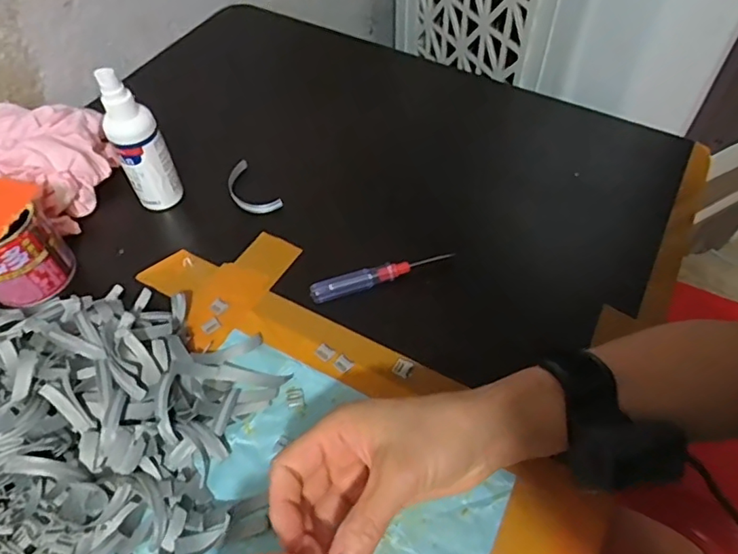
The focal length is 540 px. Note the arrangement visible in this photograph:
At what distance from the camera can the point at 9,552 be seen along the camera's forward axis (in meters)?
0.323

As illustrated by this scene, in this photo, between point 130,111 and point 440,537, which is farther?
point 130,111

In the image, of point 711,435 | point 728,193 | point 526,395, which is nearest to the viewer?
point 526,395

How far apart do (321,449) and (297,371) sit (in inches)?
3.99

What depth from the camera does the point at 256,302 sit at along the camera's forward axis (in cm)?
43.5

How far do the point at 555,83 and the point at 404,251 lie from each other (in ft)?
0.997

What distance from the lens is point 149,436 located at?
34.9 centimetres

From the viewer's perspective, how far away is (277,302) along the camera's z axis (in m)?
0.435

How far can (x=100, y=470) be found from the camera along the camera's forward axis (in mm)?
350

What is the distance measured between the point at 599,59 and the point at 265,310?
0.501 meters

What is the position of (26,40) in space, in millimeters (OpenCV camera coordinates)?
(-320, -221, 514)

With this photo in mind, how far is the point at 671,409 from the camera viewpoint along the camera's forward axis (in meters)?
0.348

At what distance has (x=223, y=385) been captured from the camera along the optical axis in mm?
391

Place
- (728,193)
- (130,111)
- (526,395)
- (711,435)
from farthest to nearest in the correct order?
(728,193) → (130,111) → (711,435) → (526,395)

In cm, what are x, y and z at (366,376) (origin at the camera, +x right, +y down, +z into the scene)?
(-0.1, 7.2, 39.5)

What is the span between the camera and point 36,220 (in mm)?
407

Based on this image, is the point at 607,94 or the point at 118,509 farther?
the point at 607,94

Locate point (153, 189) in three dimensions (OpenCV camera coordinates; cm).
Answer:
(-18.8, -7.6, 47.9)

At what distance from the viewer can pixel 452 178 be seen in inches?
27.79

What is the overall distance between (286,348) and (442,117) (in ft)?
1.291

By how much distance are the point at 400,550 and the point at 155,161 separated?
0.351 m

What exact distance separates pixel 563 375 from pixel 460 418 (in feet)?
0.243

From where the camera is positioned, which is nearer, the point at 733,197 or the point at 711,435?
the point at 711,435
